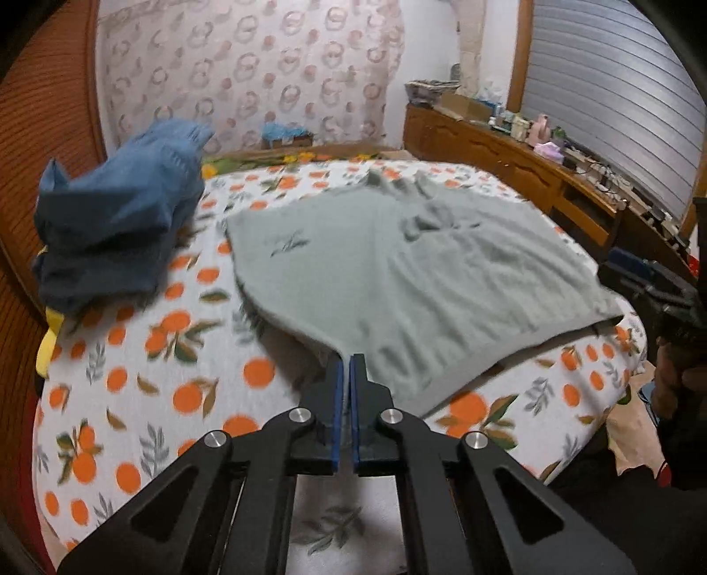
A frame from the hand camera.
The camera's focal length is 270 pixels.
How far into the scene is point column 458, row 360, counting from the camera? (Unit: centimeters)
17 cm
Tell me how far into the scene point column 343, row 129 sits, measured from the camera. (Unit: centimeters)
184 cm
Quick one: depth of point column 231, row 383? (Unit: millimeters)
149 mm
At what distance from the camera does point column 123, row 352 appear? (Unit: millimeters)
152 mm
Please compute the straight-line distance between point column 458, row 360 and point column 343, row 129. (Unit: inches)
84 in
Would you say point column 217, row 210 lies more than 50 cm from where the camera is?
no
